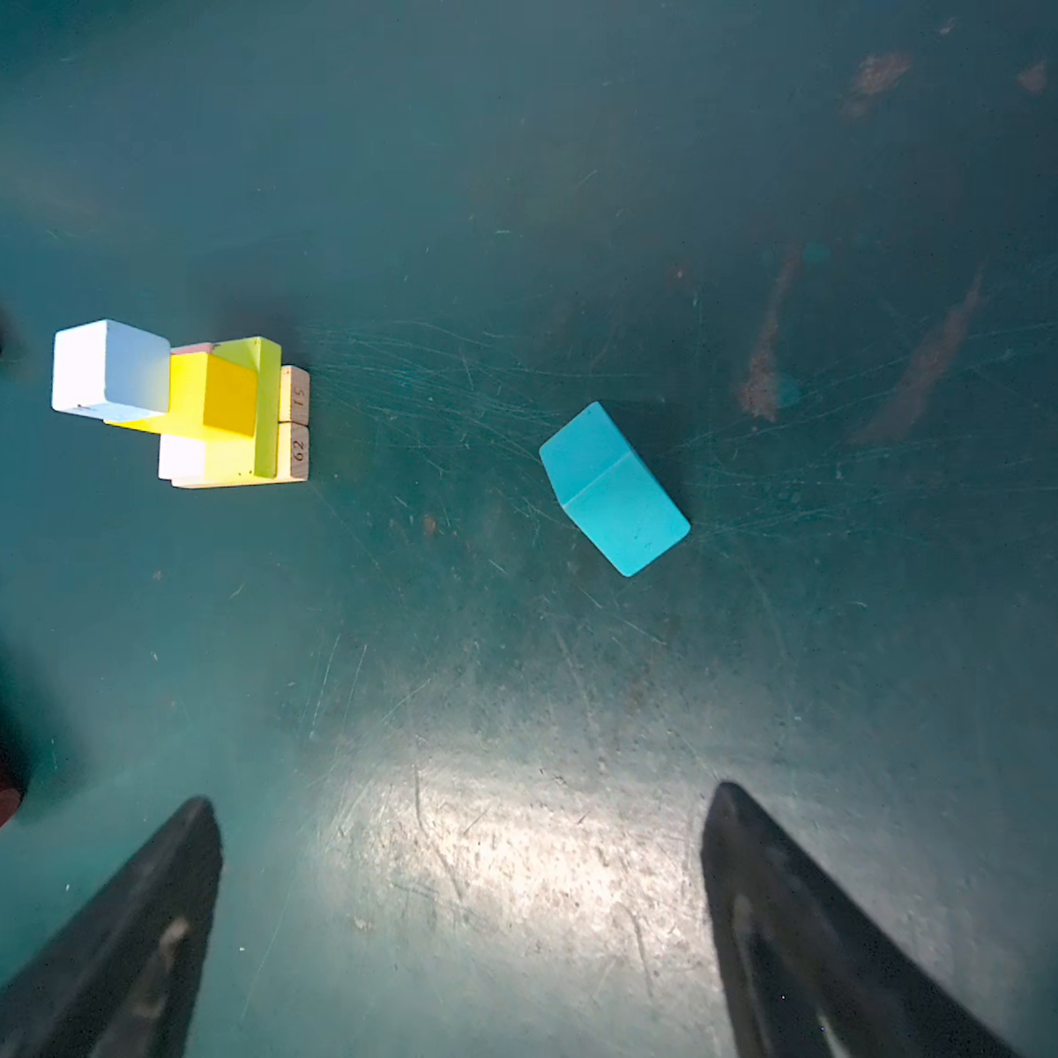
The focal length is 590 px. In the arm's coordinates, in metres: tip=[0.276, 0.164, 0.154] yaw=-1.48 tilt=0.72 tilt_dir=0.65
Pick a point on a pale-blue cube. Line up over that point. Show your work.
Pale-blue cube: at (613, 497)
Spot straight below the gripper: (601, 673)
Error right in the picture ~ 0.010 m
Error up in the picture ~ 0.060 m
Picture right, in the arm's axes = (cos(yaw), sin(yaw)) = (cos(-1.48), sin(-1.48)) = (0.091, -0.996)
Picture up, in the arm's axes = (-sin(yaw), cos(yaw)) = (0.996, 0.091)
Move = error right * picture right + error up * picture up = 0.010 * (0.091, -0.996) + 0.060 * (0.996, 0.091) = (0.061, -0.005) m
Target = tip + move = (0.276, 0.164) + (0.061, -0.005) = (0.337, 0.159) m
Distance to move = sqrt(0.061**2 + (-0.005)**2) = 0.061 m
Lined up to begin with (within 0.02 m)? 0.061 >= 0.02, so no
